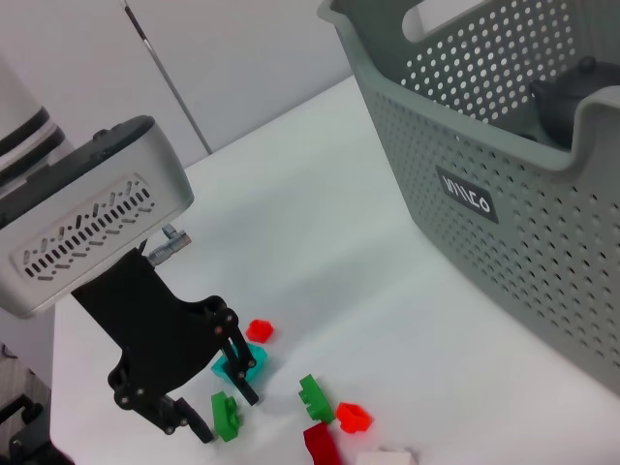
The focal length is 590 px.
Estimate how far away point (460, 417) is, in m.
0.336
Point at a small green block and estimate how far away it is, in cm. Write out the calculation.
Pixel: (226, 415)
Edge pixels: (223, 392), (229, 441)
Size in the image = √((229 - 223)² + (441 - 392)²) = 49 px
Real size ≈ 3.3 cm
Depth = focal length × real size / size in the image = 590 × 3.3 / 49 = 39.7 cm
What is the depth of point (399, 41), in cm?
45.5
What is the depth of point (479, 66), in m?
0.488
